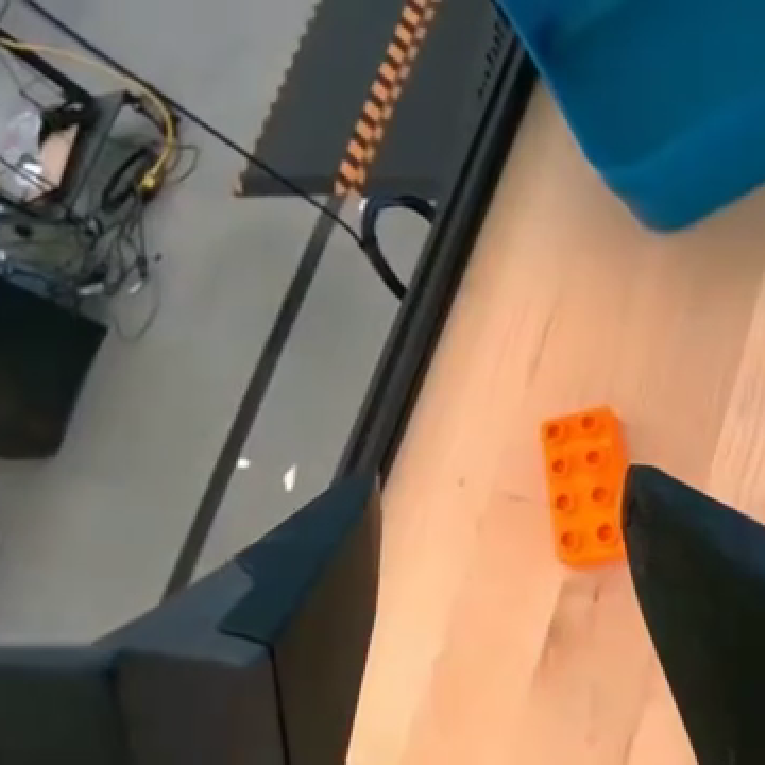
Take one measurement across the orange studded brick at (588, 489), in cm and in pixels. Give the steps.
Real size ≈ 6.6 cm
Opposite edges: (580, 411), (597, 567)
Size in the image = √((597 - 580)² + (567 - 411)²) = 157 px
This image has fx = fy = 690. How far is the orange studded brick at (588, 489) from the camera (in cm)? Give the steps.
Depth = focal length × real size / size in the image = 690 × 6.6 / 157 = 29.0 cm
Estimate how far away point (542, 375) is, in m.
0.343
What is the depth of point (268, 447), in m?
1.668
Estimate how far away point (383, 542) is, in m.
0.356
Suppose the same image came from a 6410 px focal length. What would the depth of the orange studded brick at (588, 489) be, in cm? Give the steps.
Depth = focal length × real size / size in the image = 6410 × 6.6 / 157 = 269.5 cm
